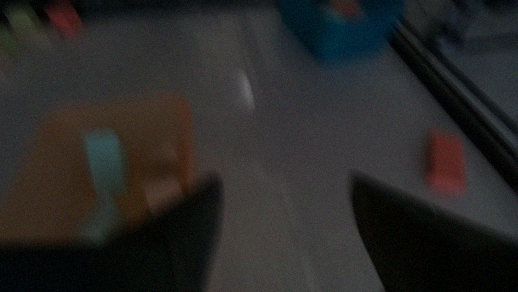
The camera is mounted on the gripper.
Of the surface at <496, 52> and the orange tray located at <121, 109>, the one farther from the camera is the surface at <496, 52>.
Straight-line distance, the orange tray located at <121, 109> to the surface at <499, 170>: 0.380 m.
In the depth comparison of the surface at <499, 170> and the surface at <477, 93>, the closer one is the surface at <499, 170>.
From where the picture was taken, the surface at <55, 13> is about 0.416 m away.
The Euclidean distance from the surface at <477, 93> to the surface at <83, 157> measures 1.996 m.
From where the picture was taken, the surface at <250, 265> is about 0.216 m away.
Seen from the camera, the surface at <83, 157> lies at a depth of 0.257 m.
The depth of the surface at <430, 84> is 0.342 m.
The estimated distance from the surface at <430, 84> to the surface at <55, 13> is 0.572 m.
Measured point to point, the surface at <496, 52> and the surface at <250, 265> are 2.425 m apart.
